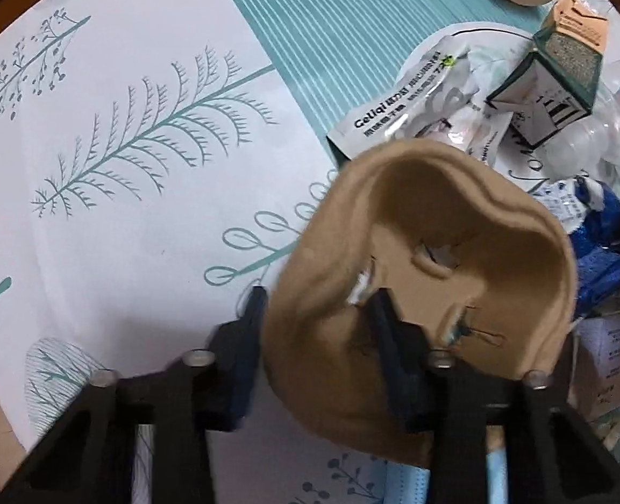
**Give a pixel on the tablecloth, and its distance along the optical axis in centimeters. Not visible? Then just say "NOT_FOUND".**
(114, 94), 13.6 centimetres

**Can you tell how far the spot at pixel (308, 314) is from the camera (centimeters)?**
The camera depth at the spot at pixel (308, 314) is 9.4 centimetres.

**Give a pixel on a brown moulded-pulp cup carrier, and its distance along the optical axis in centimeters. Not visible? Then just say "NOT_FOUND".**
(428, 255), 12.9 centimetres

